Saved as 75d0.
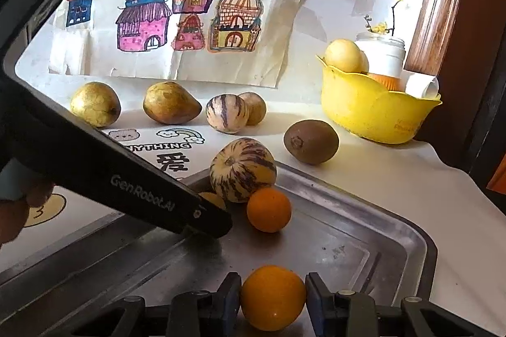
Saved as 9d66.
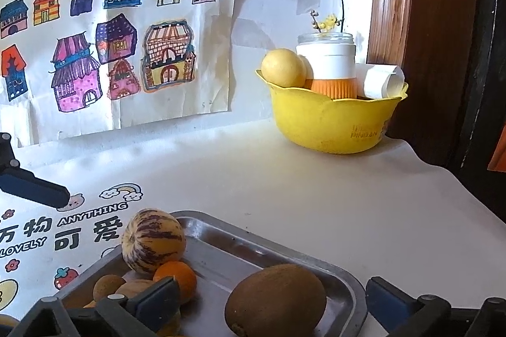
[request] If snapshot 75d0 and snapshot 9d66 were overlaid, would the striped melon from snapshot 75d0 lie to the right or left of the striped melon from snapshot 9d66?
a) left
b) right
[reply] b
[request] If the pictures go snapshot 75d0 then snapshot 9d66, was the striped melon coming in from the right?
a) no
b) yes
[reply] b
